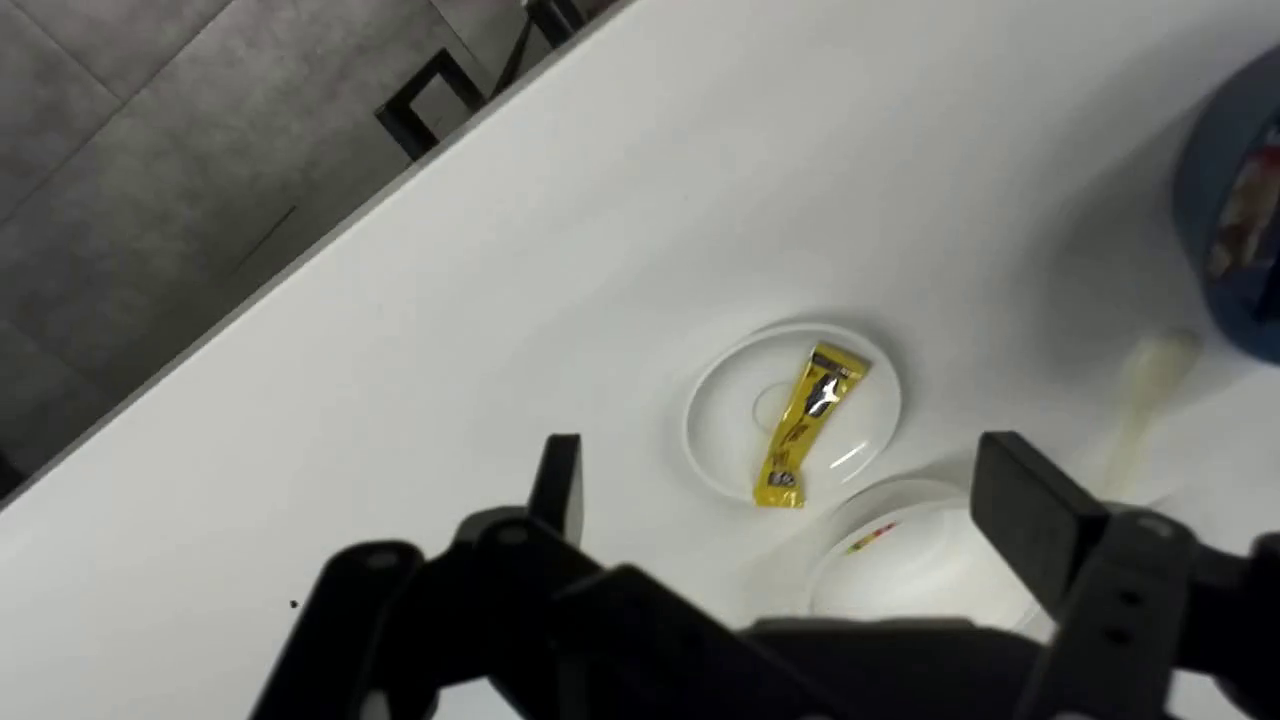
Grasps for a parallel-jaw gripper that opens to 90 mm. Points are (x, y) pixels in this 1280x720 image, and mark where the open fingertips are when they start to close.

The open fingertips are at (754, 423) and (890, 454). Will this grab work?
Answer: Yes

